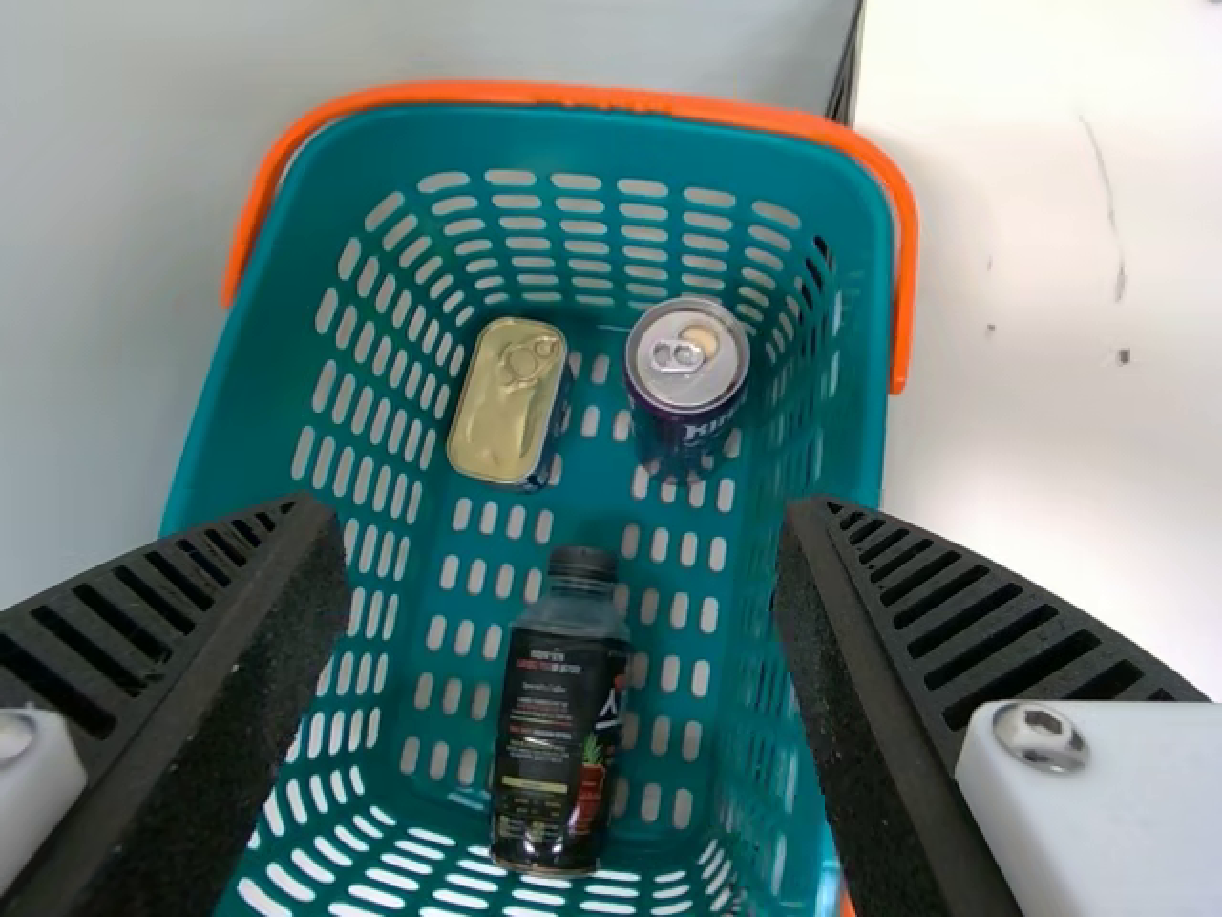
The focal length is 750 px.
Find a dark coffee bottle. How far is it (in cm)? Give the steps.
Position in the image: (562, 736)
Edges: (539, 873), (582, 547)
Size in the image = sqrt((582 - 539)**2 + (873 - 547)**2) = 329 px
Physical size ~ 16.2 cm
Depth = focal length * physical size / size in the image = 750 * 16.2 / 329 = 36.9 cm
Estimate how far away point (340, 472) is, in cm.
37.7
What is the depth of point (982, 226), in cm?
34.9
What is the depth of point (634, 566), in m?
0.462
